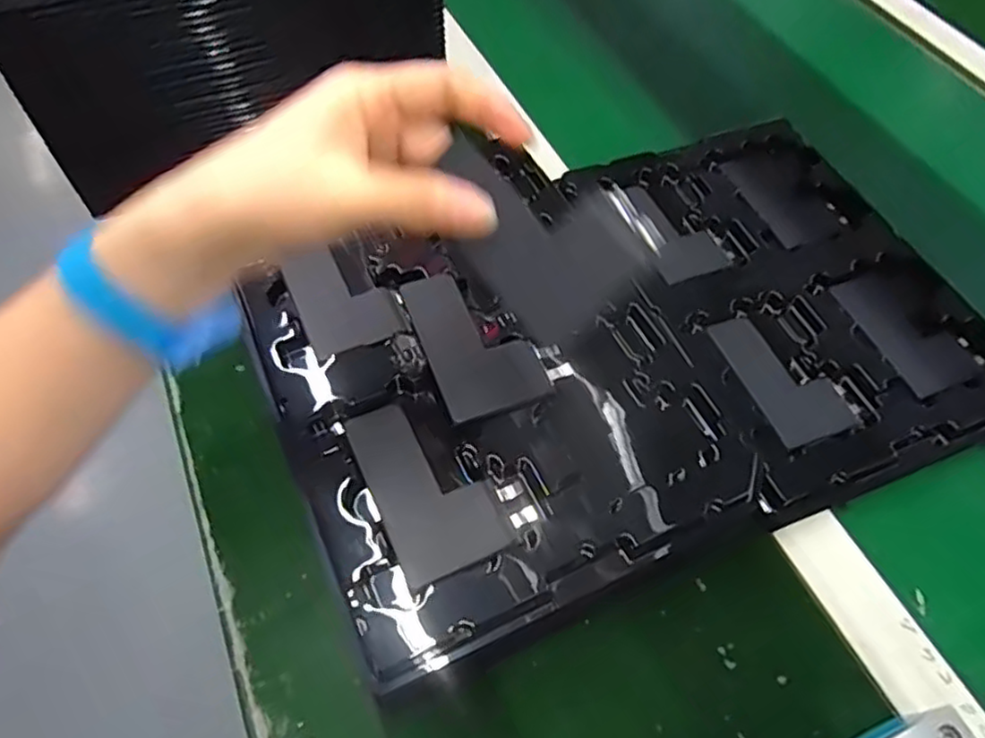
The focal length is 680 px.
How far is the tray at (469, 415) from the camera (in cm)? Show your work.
Endpoints: (453, 129), (663, 559)
True span ≈ 25.9 cm
Span in pixels = √((663 - 453)² + (559 - 129)²) = 479 px
Depth = focal length · true span / span in pixels = 680 · 25.9 / 479 = 36.8 cm
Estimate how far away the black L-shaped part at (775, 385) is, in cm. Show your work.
Endpoints: (739, 317), (822, 439)
True span ≈ 9.3 cm
Span in pixels = √((822 - 739)² + (439 - 317)²) = 148 px
Depth = focal length · true span / span in pixels = 680 · 9.3 / 148 = 42.7 cm
